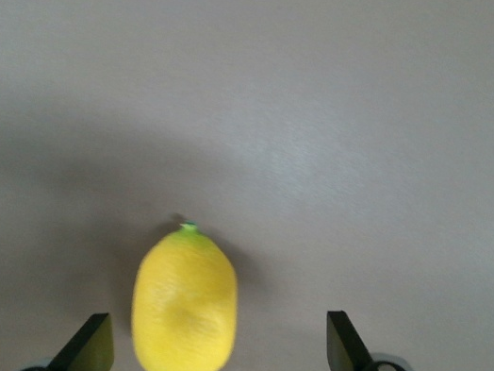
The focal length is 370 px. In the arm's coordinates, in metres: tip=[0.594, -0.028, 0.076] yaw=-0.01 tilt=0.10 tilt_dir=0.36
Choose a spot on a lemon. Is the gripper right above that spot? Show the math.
Lemon: pixel (184, 292)
Where the gripper would land: (219, 298)
Offset right in the picture: about -0.017 m
Offset up in the picture: about 0.005 m
Picture right, in the arm's axes = (cos(yaw), sin(yaw)) = (cos(-0.01), sin(-0.01)) = (1.000, -0.010)
Picture up, in the arm's axes = (-sin(yaw), cos(yaw)) = (0.010, 1.000)
Move = offset right * picture right + offset up * picture up = -0.017 * (1.000, -0.010) + 0.005 * (0.010, 1.000) = (-0.017, 0.005) m
Goal = tip + move = (0.594, -0.028) + (-0.017, 0.005) = (0.577, -0.023) m
Distance to move = sqrt((-0.017)^2 + 0.005^2) = 0.018 m
Lined up (within 0.02 m)? 0.018 < 0.02, so yes
